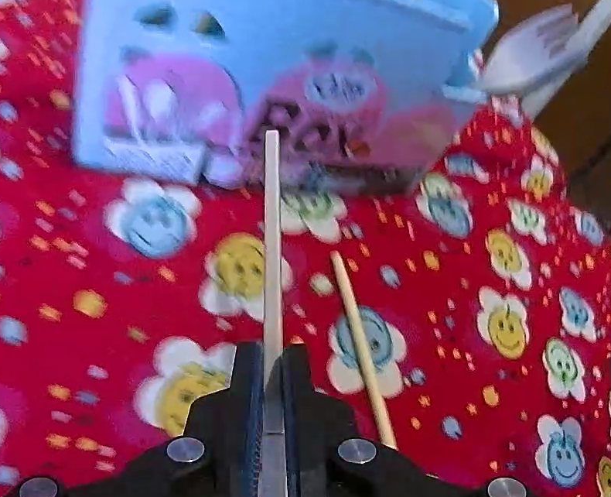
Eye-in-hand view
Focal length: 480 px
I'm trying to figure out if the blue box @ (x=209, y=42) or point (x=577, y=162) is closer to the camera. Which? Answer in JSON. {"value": "blue box @ (x=209, y=42)"}
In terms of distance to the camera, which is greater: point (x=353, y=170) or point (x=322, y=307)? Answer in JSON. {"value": "point (x=353, y=170)"}
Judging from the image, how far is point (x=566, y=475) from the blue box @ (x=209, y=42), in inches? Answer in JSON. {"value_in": 9.6}
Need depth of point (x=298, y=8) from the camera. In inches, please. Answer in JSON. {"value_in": 5.8}
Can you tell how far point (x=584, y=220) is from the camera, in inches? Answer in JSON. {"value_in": 13.3}
